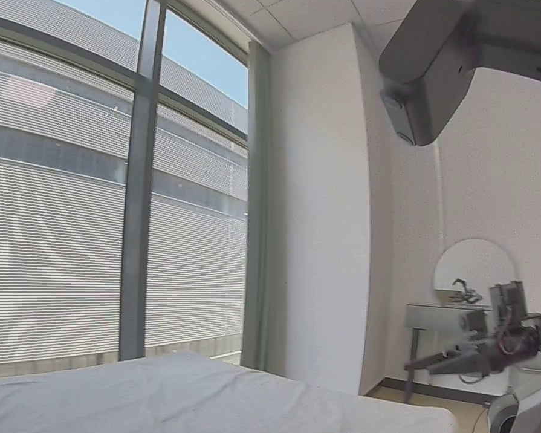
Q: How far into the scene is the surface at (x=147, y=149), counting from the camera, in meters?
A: about 1.708 meters
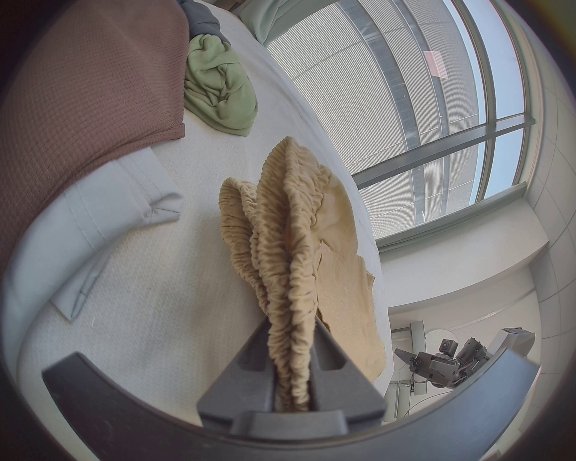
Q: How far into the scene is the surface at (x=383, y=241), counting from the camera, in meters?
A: about 1.814 meters
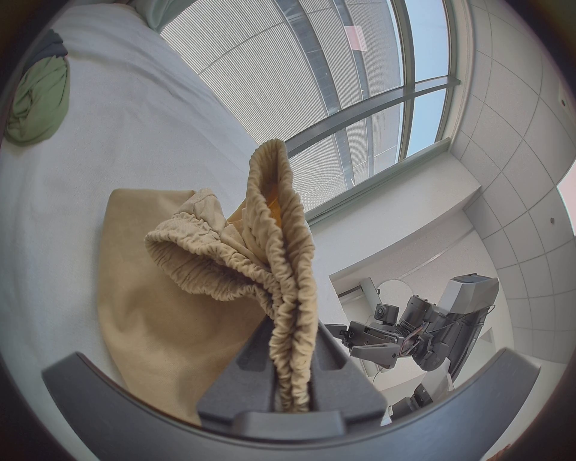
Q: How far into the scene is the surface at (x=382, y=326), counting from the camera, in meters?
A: about 0.201 meters
